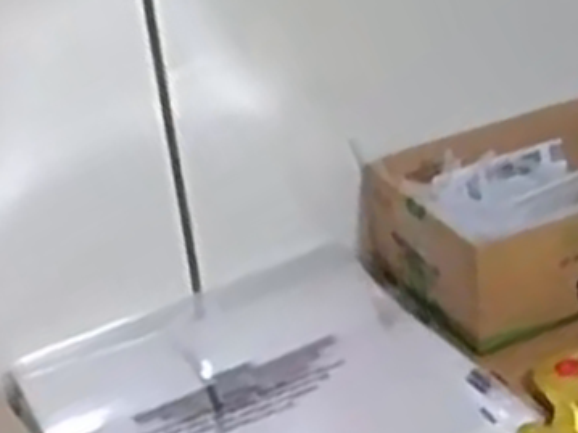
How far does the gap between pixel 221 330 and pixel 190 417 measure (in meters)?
0.100

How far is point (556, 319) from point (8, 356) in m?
0.308

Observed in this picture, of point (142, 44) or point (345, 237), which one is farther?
point (345, 237)

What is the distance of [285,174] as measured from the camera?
2.470 ft

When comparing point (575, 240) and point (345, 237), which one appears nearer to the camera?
point (575, 240)

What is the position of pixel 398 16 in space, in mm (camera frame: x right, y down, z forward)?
(66, -120, 773)

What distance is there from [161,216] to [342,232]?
11.1 centimetres

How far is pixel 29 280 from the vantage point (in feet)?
2.420

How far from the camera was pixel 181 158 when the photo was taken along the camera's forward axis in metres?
0.725

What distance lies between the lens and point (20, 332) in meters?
0.746

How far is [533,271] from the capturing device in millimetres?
702

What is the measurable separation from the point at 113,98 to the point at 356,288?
18.8 centimetres

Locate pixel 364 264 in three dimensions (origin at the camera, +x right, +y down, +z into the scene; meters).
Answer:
(0.046, 0.030, 0.787)

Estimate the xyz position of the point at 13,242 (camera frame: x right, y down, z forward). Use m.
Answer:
(-0.148, 0.014, 0.729)

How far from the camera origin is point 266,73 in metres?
0.730

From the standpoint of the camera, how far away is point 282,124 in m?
0.744

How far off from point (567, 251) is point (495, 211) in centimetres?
9.9

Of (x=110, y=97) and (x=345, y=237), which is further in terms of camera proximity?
(x=345, y=237)

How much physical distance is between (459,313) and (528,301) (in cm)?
4.0

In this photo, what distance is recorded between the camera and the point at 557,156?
0.817m

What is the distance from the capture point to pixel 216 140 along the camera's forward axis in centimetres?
72.7
